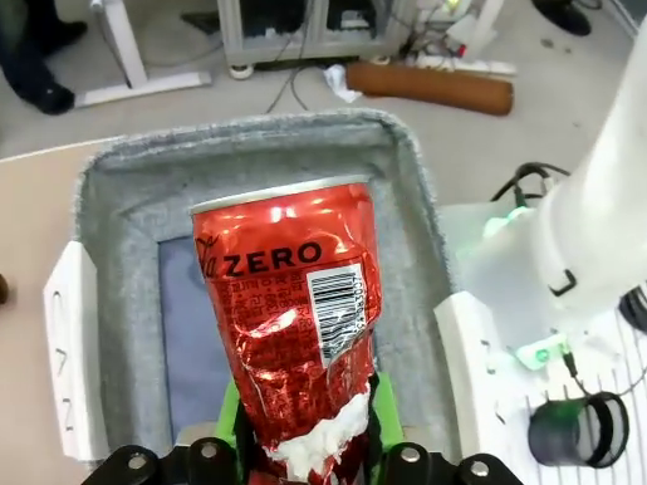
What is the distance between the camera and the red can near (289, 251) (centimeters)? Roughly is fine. 10 cm
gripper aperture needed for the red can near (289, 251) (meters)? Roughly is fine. 0.04 m
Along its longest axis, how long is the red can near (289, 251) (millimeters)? 60 mm
